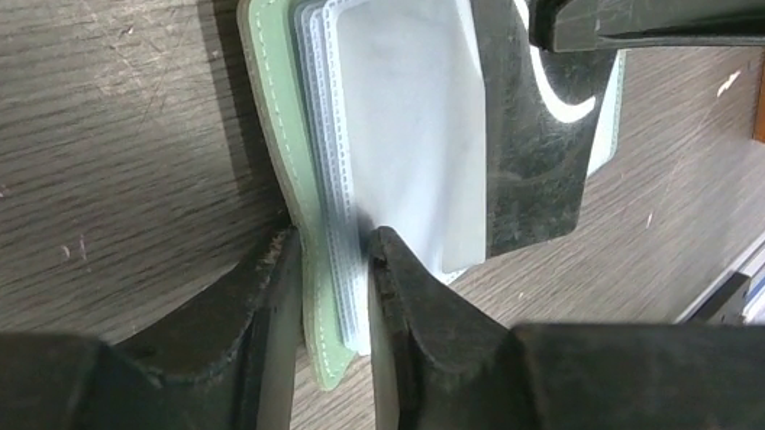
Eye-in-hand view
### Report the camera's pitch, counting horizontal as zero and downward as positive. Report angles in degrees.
~39°

